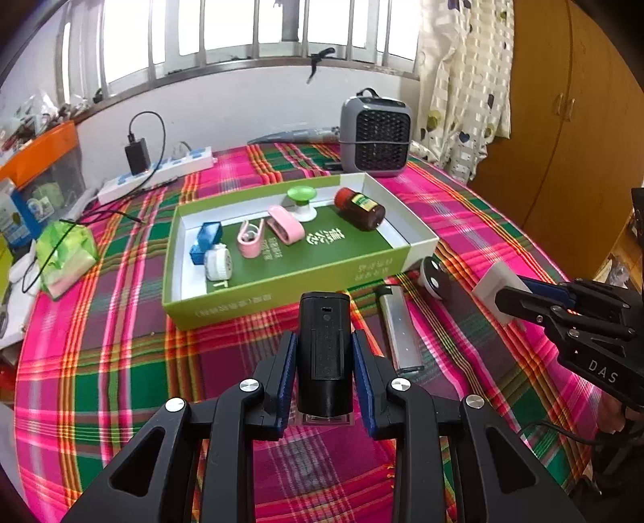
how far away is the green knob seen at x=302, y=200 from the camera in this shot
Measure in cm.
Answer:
25.7 cm.
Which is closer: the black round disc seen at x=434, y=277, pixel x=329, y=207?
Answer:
The black round disc seen at x=434, y=277.
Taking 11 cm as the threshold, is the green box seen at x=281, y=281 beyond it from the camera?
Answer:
Yes.
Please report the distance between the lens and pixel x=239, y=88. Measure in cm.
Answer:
48.7 cm.
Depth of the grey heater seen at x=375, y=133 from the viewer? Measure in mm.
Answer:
316 mm.
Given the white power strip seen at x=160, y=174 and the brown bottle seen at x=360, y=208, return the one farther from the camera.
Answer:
The white power strip.
